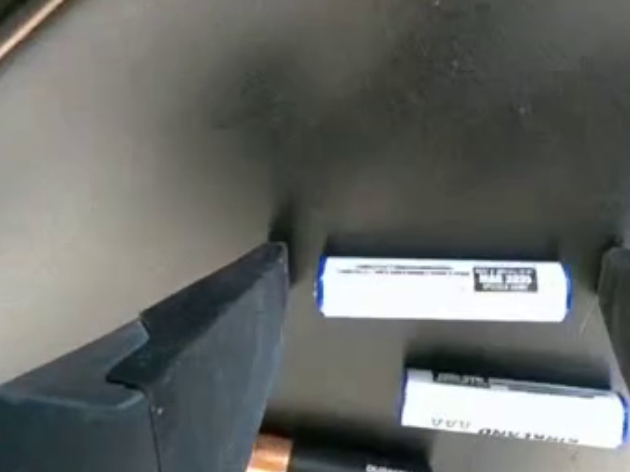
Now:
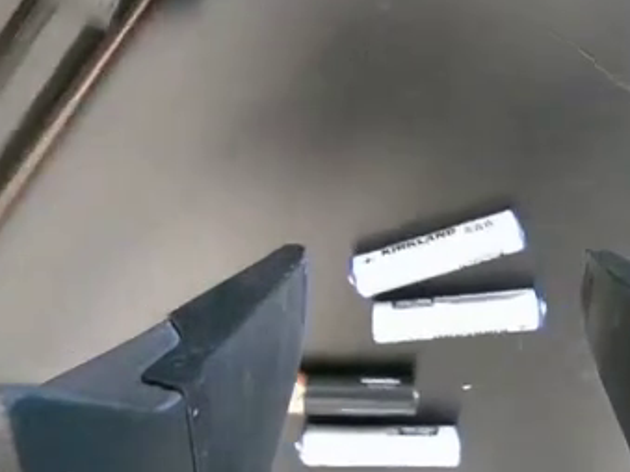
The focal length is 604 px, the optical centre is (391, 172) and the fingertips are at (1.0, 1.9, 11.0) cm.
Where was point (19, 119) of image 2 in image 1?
out of view
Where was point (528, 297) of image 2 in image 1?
[610, 402]
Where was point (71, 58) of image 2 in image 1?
out of view
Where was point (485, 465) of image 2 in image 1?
out of view
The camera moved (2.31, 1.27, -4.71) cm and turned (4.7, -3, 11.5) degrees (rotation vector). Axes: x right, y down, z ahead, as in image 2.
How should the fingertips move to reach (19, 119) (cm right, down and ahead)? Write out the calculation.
Same point in image 1: out of view, so can't triangulate
Depth by eye ≈ 13.1 cm
Right of the camera = (x − centre x) × depth / focal length = (19 − 391) × 13.1 / 604 = -8.1 cm
Down from the camera = (y − centre y) × depth / focal length = (119 − 172) × 13.1 / 604 = -1.1 cm
From the fingertips = (right, down, depth) − fingertips = (-8.1, -1.1, 13.1) − (1.0, 1.9, 11.0) = (-9.1, -3.0, 2.1) cm
Between the fingers? no
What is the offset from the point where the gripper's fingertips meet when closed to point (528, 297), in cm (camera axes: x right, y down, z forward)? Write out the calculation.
Same point in image 1: (610, 402)
Lens distortion: small
Corrected for the turn = (610, 402) rotated by (-4.7, 3, -11.5) degrees = (704, 411)
Disparity in x = 704 − 528 = 176 px
Pixels from centre = 704 − 391 = 313 px
Depth = (focal length × move right − pixels from centre × move ahead) / disparity = (604 × 2.31 − 313 × (-4.71)) / 176 = (1395.24 − (-1474.23)) / 176 = 2869.47 / 176 = 16.3 cm
Right of the camera = (x − centre x) × depth / focal length = (528 − 391) × 16.3 / 604 = 3.7 cm
Down from the camera = (y − centre y) × depth / focal length = (297 − 172) × 16.3 / 604 = 3.4 cm
From the fingertips = (right, down, depth) − fingertips = (3.7, 3.4, 16.3) − (1.0, 1.9, 11.0) = (2.7, 1.5, 5.3) cm
Between the fingers? no
